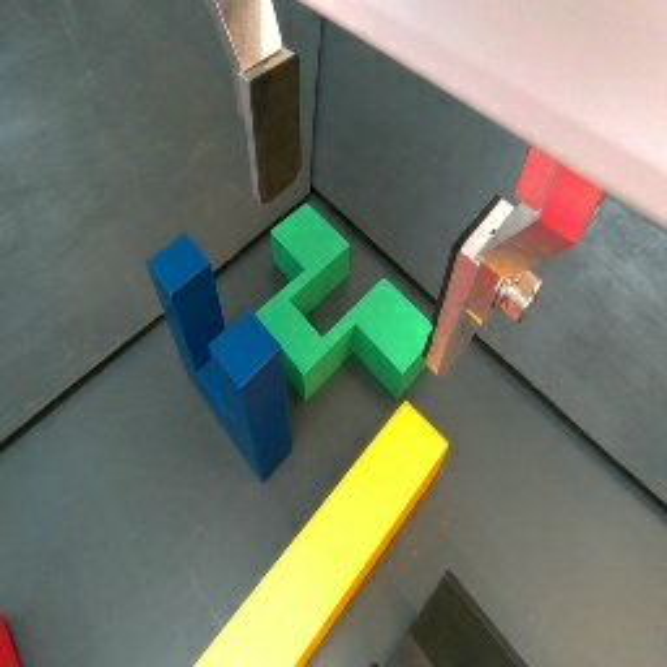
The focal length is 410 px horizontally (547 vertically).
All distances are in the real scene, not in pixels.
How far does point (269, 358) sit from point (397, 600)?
146 millimetres

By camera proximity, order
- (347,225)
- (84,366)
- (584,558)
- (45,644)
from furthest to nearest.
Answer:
(347,225), (84,366), (584,558), (45,644)

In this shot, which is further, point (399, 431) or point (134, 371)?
point (134, 371)

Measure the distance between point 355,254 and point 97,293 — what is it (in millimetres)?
231

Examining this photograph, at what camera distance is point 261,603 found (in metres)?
0.23

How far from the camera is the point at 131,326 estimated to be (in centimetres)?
35.0

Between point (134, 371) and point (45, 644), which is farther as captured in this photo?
point (134, 371)

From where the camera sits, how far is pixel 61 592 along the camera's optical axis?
10.39 inches

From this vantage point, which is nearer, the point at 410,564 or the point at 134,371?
the point at 410,564

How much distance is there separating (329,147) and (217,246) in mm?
138

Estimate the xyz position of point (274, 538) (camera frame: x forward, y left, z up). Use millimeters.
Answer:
(280, 35, -104)

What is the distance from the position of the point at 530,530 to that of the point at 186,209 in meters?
0.34

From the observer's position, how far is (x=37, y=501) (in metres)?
0.29

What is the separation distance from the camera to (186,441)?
1.028 ft

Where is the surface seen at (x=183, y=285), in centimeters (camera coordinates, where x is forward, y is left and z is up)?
(25.3, 8.8, 2.4)

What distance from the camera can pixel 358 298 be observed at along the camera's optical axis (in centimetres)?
37.9

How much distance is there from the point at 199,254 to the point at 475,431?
8.92 inches

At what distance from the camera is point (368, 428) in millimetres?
318

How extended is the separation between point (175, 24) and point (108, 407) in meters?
0.26

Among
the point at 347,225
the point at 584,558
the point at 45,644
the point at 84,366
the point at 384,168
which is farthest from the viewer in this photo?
the point at 347,225

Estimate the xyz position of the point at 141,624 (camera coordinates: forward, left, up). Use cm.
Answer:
(25.6, 11.6, -13.7)

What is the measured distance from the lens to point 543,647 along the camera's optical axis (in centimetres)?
25.0

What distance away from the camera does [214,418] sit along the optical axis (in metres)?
0.32
